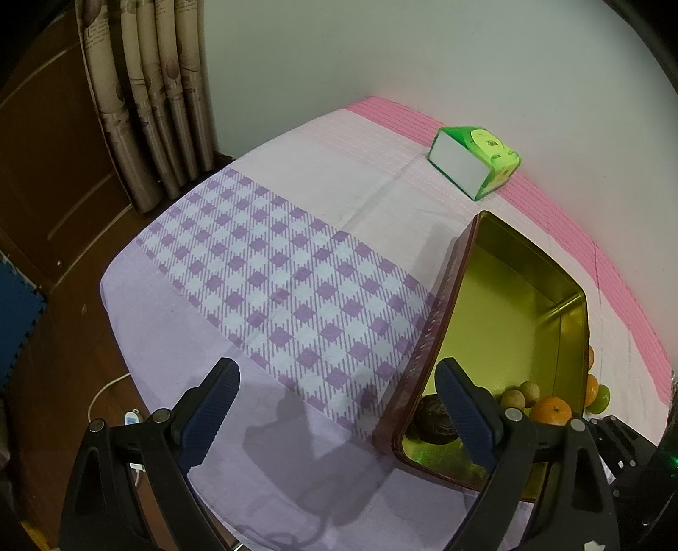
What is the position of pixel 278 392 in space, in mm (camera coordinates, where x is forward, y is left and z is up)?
(169, 41, -72)

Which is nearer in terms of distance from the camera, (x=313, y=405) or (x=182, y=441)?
(x=182, y=441)

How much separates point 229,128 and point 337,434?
3.332 feet

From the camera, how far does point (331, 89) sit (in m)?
0.491

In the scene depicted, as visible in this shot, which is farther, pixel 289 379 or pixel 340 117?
pixel 340 117

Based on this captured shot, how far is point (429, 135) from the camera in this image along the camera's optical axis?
37.9 cm

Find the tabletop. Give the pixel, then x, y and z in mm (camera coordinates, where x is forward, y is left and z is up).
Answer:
[297,182], at (267, 44, 115)

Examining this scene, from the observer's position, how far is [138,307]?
0.588 feet

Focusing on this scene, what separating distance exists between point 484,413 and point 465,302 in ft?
0.564

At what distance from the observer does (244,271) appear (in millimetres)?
210

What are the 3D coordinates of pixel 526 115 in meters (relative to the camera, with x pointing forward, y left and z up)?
(0.300, -0.344, 0.314)

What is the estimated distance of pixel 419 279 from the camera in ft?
0.747

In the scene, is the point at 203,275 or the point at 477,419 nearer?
the point at 477,419

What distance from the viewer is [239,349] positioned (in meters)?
0.179

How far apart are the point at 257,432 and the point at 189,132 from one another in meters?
1.021

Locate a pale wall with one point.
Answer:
[424,51]

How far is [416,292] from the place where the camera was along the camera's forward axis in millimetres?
221

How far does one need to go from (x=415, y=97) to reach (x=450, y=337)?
18.89 inches

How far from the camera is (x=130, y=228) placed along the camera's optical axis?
0.784 metres
